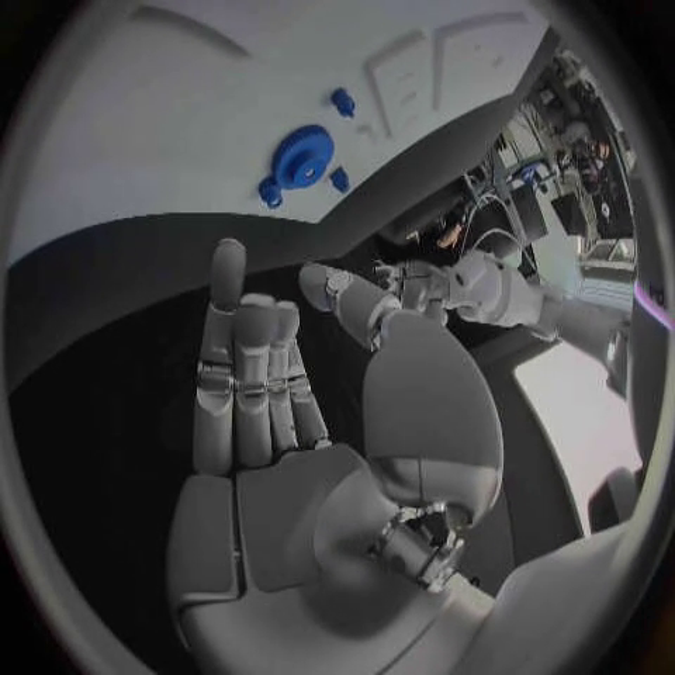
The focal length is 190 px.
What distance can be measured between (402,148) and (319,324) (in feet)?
2.622

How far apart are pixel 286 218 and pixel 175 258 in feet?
0.489

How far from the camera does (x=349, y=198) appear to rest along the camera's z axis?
0.304 meters

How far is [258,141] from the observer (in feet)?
0.352

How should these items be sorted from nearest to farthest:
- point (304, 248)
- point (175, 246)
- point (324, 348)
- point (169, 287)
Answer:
1. point (175, 246)
2. point (169, 287)
3. point (304, 248)
4. point (324, 348)

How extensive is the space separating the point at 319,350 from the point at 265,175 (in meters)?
0.781

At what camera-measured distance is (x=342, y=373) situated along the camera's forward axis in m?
0.997

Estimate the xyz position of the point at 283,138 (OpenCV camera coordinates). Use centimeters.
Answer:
(-4.0, -12.9, 11.8)

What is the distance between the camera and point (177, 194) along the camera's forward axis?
3.90 inches

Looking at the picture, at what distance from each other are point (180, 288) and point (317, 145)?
9.31 inches

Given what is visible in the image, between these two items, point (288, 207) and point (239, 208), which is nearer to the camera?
point (239, 208)

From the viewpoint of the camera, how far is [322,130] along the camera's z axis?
0.124 meters

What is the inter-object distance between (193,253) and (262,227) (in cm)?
9.6

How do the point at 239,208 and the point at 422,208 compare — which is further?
the point at 422,208

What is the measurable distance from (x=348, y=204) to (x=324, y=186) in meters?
0.123

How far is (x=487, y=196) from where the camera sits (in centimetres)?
85.5

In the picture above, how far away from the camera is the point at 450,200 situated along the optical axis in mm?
1042

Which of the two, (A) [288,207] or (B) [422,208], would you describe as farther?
(B) [422,208]

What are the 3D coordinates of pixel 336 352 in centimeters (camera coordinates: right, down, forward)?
(2.4, 6.7, 101.3)

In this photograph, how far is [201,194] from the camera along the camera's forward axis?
0.117 m

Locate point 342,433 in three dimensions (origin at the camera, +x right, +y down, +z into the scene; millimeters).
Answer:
(48, 373, 859)

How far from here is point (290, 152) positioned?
0.408 feet

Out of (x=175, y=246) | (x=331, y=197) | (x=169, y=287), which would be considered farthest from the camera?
(x=331, y=197)
